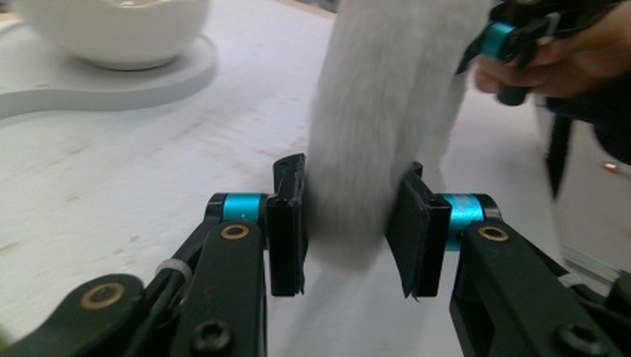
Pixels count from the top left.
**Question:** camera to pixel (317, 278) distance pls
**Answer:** Its depth is about 16.2 cm.

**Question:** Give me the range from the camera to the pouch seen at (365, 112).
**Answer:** 9.0 cm or so.

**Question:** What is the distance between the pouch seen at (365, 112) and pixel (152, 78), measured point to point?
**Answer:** Looks like 22.4 cm.

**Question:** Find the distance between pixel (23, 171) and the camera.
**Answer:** Close to 17.8 cm.

